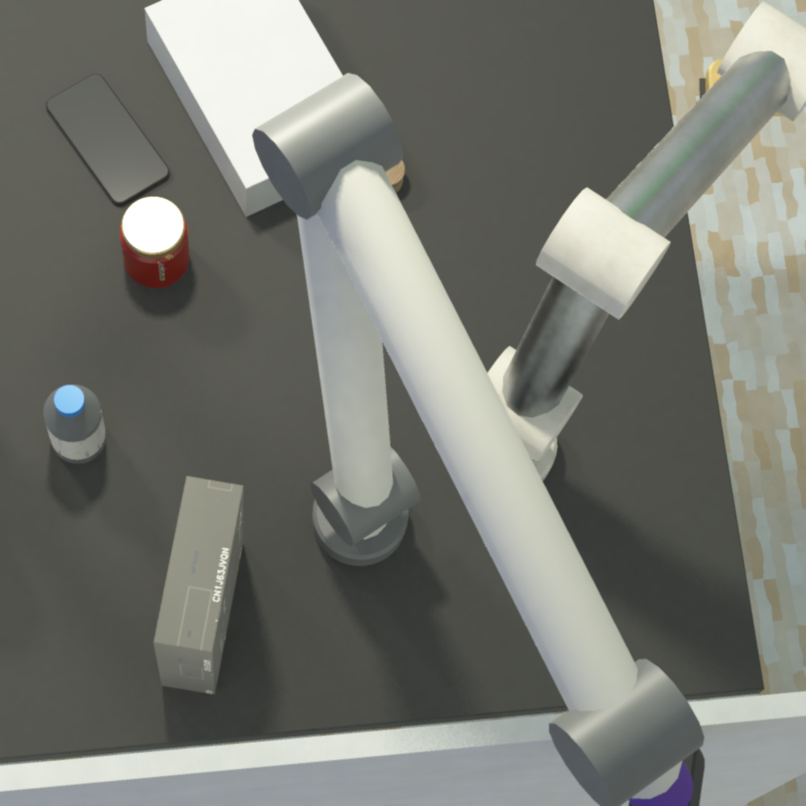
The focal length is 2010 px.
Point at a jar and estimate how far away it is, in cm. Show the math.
Position in the image: (154, 242)
Edges: (121, 244), (188, 239)
Size in pixels = √((188 - 121)² + (244 - 239)²) = 67 px
Real size ≈ 7.1 cm
Depth = focal length · real size / size in pixels = 2010 · 7.1 / 67 = 213.0 cm
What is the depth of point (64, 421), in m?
2.051
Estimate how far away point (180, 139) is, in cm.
228.0
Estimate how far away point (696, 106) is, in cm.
188.9
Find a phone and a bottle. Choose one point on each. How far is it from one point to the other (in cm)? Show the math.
Phone: pixel (107, 139), depth ≈ 226.3 cm
Bottle: pixel (75, 423), depth ≈ 205.4 cm
Offset across the image ≈ 31.7 cm
Depth offset = 226.3 - 205.4 = 20.9 cm
Distance = √(offset across the image² + depth offset²) = √(31.7² + 20.9²) = 38.0 cm
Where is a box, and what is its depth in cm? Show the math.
Position in the image: (238, 76)
Edges: (190, 116), (322, 42)
Size in pixels = √((322 - 190)² + (116 - 42)²) = 151 px
Real size ≈ 17.0 cm
Depth = focal length · real size / size in pixels = 2010 · 17.0 / 151 = 226.3 cm
